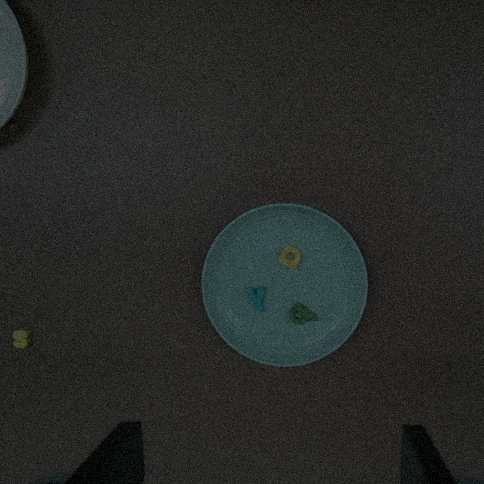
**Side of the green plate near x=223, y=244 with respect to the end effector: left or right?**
Left

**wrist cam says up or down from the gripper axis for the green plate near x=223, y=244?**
Up

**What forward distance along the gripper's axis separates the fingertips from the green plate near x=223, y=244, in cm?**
37.3 cm

